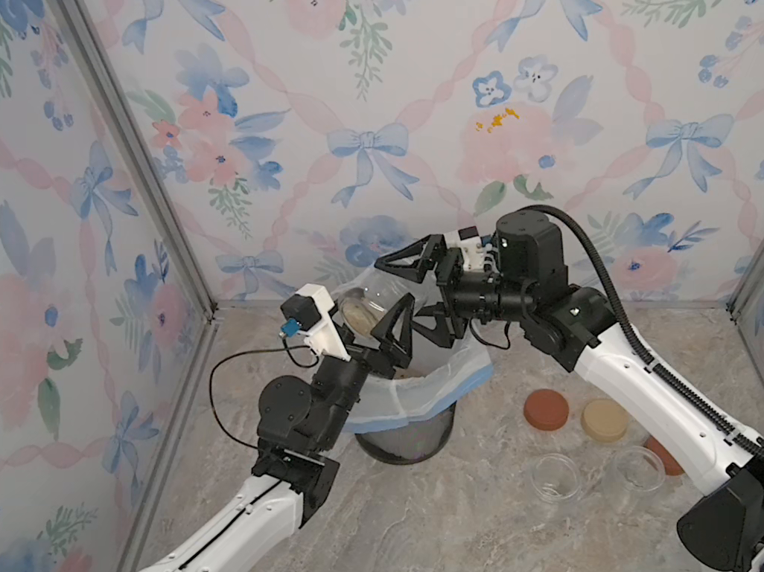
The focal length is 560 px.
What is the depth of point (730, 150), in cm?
99.3
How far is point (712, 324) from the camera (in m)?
1.207
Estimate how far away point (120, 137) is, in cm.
92.4
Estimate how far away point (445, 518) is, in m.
0.927
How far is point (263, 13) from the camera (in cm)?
82.1
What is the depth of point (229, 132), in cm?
95.8
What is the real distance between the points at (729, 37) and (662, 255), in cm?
42.4
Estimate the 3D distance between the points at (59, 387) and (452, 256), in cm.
58.7
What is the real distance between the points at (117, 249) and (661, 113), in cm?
94.2
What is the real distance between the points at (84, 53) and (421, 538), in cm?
89.9
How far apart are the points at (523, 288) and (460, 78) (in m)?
0.489
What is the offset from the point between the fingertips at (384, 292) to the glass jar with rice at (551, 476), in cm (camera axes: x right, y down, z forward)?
26.1, 28.4, 26.1
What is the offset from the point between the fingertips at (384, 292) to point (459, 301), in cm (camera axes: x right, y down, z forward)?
9.2, 1.6, -4.0
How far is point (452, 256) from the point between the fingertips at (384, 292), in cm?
10.2
